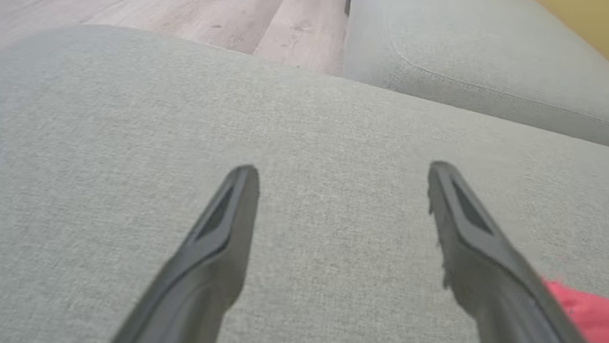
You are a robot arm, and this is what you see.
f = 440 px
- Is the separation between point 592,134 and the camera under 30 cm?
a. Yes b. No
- b
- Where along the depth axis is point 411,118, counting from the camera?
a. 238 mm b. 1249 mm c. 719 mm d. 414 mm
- d
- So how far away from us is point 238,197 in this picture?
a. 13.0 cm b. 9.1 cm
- b
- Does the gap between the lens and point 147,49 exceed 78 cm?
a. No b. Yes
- a
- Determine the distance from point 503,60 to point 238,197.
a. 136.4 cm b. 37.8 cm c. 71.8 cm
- c
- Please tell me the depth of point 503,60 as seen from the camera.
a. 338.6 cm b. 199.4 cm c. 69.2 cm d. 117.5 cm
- c
